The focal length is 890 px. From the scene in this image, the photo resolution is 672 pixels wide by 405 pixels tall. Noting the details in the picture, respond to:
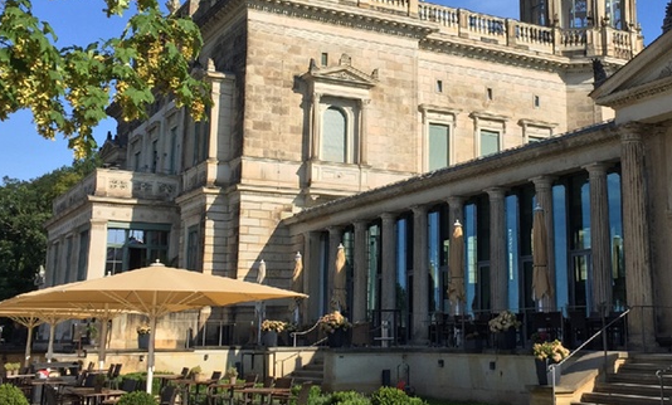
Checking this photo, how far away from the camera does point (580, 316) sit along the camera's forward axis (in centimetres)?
2024

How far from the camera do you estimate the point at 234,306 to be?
34.5m

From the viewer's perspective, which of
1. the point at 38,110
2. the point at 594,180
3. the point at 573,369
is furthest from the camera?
the point at 594,180

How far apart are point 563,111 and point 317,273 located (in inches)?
615

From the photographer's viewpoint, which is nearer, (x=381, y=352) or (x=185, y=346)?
(x=381, y=352)

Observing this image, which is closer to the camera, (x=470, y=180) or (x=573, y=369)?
(x=573, y=369)

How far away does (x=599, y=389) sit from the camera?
54.3ft

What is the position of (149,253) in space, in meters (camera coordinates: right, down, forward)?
(-7.78, 2.11, 38.19)

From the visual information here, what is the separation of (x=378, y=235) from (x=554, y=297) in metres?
10.9

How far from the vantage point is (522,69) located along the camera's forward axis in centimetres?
4104

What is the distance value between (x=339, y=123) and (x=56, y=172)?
40.0m

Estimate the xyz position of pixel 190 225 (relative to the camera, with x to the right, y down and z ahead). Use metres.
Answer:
(-5.82, 0.92, 36.56)

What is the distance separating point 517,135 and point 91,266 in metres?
19.4

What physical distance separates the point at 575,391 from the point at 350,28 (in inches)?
919

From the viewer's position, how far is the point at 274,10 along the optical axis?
35.4m

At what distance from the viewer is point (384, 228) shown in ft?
96.8

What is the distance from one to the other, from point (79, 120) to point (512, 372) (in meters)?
12.0

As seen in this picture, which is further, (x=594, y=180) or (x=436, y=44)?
(x=436, y=44)

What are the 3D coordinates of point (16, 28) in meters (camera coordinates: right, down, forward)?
(-3.05, -1.68, 8.75)

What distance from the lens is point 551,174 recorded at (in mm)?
22409

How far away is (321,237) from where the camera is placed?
3411 cm

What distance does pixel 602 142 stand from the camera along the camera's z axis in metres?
20.6

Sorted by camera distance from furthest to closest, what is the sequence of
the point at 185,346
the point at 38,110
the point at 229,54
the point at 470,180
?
the point at 229,54 > the point at 185,346 > the point at 470,180 > the point at 38,110
